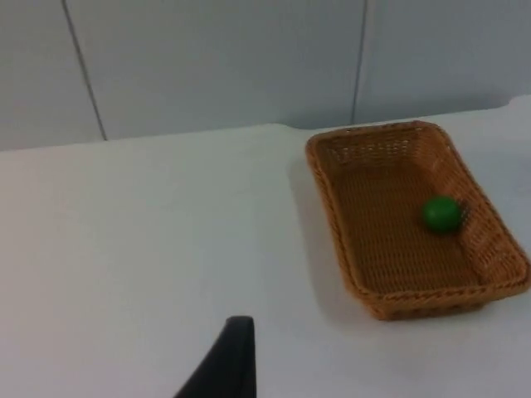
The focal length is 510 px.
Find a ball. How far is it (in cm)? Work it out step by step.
Position in the image: (441, 213)
Opposite edges: (441, 196), (441, 232)
Span in the image = 232 − 196 = 36 px
Real span ≈ 4.5 cm
Depth = focal length × real span ÷ span in the image = 510 × 4.5 ÷ 36 = 63.8 cm
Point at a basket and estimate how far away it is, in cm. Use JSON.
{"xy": [333, 217], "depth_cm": 59.4}
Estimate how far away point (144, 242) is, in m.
0.644
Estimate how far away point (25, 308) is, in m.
0.568
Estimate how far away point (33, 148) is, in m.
0.806
